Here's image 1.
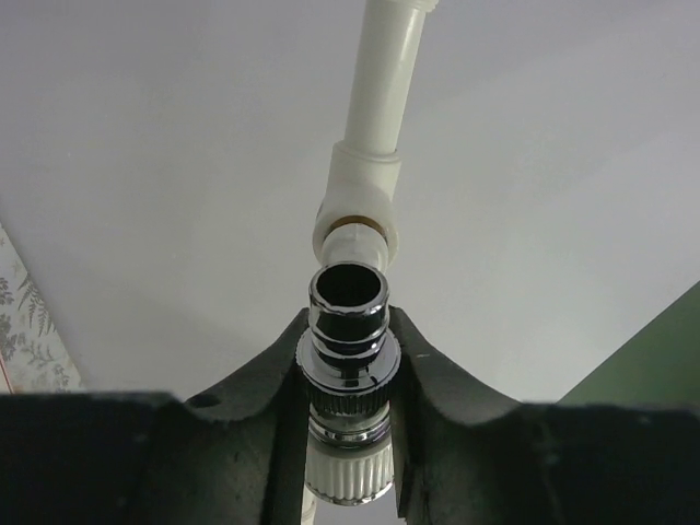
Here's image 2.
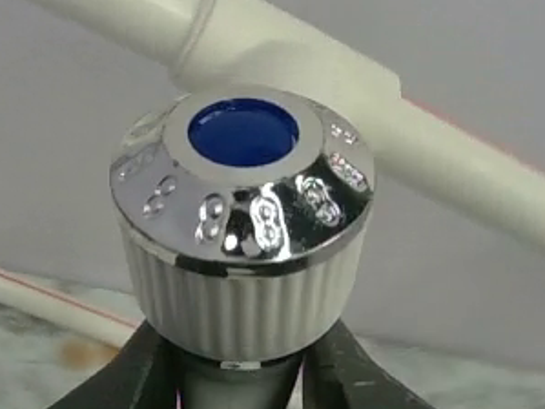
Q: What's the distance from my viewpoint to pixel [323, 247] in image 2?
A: 9.7 cm
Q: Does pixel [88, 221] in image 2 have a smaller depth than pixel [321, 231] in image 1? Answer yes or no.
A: No
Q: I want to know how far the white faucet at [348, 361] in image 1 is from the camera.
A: 10.1 cm
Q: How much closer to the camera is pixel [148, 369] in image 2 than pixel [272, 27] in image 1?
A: 26.0 cm
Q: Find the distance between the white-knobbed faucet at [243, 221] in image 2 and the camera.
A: 9.6 cm
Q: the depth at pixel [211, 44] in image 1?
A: 37.5 cm
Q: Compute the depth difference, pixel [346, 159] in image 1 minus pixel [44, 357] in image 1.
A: -45.2 cm
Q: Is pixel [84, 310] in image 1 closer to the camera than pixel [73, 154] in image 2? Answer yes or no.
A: No
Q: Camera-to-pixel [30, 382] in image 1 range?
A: 61.4 cm
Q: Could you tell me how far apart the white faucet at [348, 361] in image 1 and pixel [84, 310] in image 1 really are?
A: 68.7 cm
